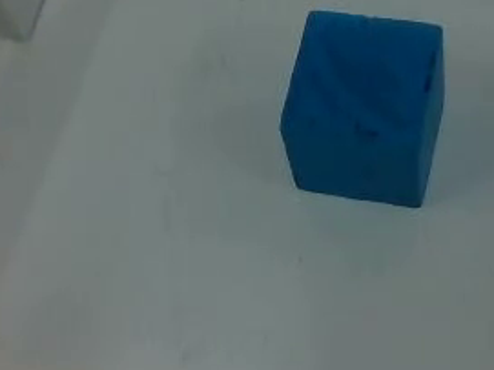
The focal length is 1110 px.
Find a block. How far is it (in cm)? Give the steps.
Position in the image: (365, 108)
Edge pixels: (349, 197), (376, 16)
Span in the image = √((376 - 349)² + (197 - 16)²) = 183 px
True span ≈ 6.8 cm
Distance from the camera = focal length · true span / span in the image = 1110 · 6.8 / 183 = 41.2 cm
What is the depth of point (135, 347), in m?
0.41
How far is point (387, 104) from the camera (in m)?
0.38
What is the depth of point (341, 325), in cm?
40.4
